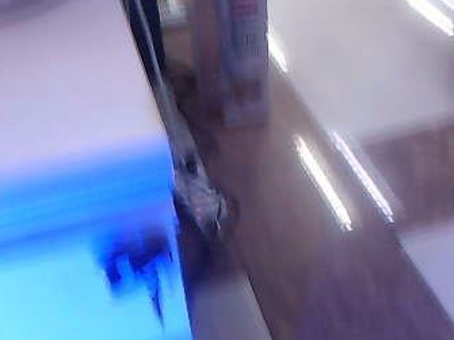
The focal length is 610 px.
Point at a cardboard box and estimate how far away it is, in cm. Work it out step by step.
Position in the image: (228, 14)
Endpoints: (188, 19), (265, 12)
Size in pixels = √((265 - 188)² + (19 - 12)²) = 77 px
True size ≈ 17.9 cm
Distance from the camera = focal length · true size / size in pixels = 610 · 17.9 / 77 = 141.8 cm
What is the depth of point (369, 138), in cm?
150.8
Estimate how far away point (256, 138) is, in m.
1.538
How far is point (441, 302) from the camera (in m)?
1.129
